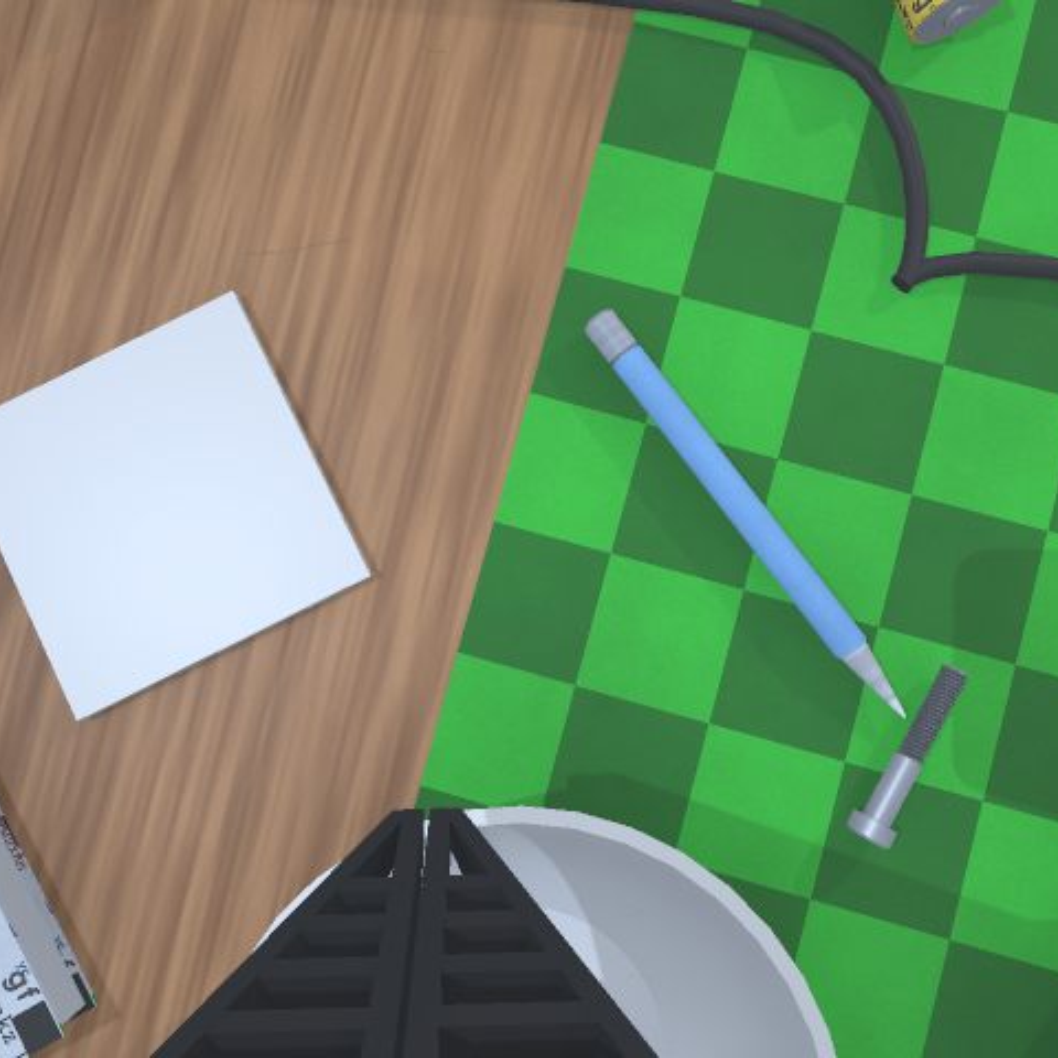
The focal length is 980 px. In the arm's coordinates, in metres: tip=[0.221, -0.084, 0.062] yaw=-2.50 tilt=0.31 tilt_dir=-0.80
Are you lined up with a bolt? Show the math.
Bolt: at (907, 761)
Spot straight below the gripper: (456, 754)
Gap right in the image: about 0.094 m
Gap up in the image: about -0.003 m
Image right, in the arm's axes = (cos(yaw), sin(yaw)) = (cos(-2.50), sin(-2.50)) = (-0.801, -0.598)
Image up, in the arm's axes = (-sin(yaw), cos(yaw)) = (0.598, -0.801)
Move = gap right * image right + gap up * image up = 0.094 * (-0.801, -0.598) + (-0.003) * (0.598, -0.801) = (-0.077, -0.054) m
New position = tip + move = (0.221, -0.084) + (-0.077, -0.054) = (0.144, -0.138) m
Distance to move = sqrt((-0.077)^2 + (-0.054)^2) = 0.094 m
Lined up (within 0.02 m)? 0.094 >= 0.02, so no
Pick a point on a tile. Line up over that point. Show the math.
Tile: at (157, 505)
Spot straight below the gripper: (456, 754)
Gap right in the image: about -0.065 m
Gap up in the image: about 0.056 m
Image right, in the arm's axes = (cos(yaw), sin(yaw)) = (cos(-2.50), sin(-2.50)) = (-0.801, -0.598)
Image up, in the arm's axes = (-sin(yaw), cos(yaw)) = (0.598, -0.801)
Move = gap right * image right + gap up * image up = -0.065 * (-0.801, -0.598) + 0.056 * (0.598, -0.801) = (0.086, -0.006) m
New position = tip + move = (0.221, -0.084) + (0.086, -0.006) = (0.307, -0.090) m
Distance to move = sqrt(0.086^2 + (-0.006)^2) = 0.086 m
Lined up before moving (within 0.02 m)? 0.086 >= 0.02, so no
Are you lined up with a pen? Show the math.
Pen: at (739, 501)
Spot straight below the gripper: (456, 754)
Gap right in the image: about 0.063 m
Gap up in the image: about 0.052 m
Image right, in the arm's axes = (cos(yaw), sin(yaw)) = (cos(-2.50), sin(-2.50)) = (-0.801, -0.598)
Image up, in the arm's axes = (-sin(yaw), cos(yaw)) = (0.598, -0.801)
Move = gap right * image right + gap up * image up = 0.063 * (-0.801, -0.598) + 0.052 * (0.598, -0.801) = (-0.019, -0.079) m
New position = tip + move = (0.221, -0.084) + (-0.019, -0.079) = (0.202, -0.163) m
Distance to move = sqrt((-0.019)^2 + (-0.079)^2) = 0.081 m
Lined up (within 0.02 m)? 0.081 >= 0.02, so no
